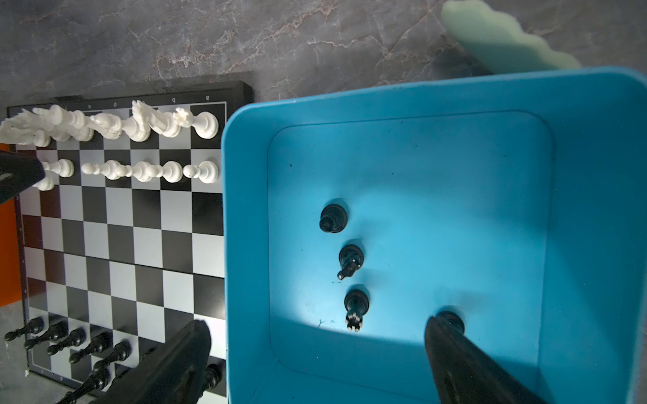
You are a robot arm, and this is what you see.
In this image, which way should the gripper move vertically to get closer to the blue tray @ [486, 177]? Answer up or down. -> Up
Should the gripper translate right or left in the image frame to decrease separation from the blue tray @ [486, 177]? -> Right
Destination is the board @ [122, 243]. Moving the blue tray @ [486, 177] there: closer to the camera or farther from the camera? -> Farther
Horizontally, is the gripper to the left or right of the board @ [122, 243] in the frame? -> Right
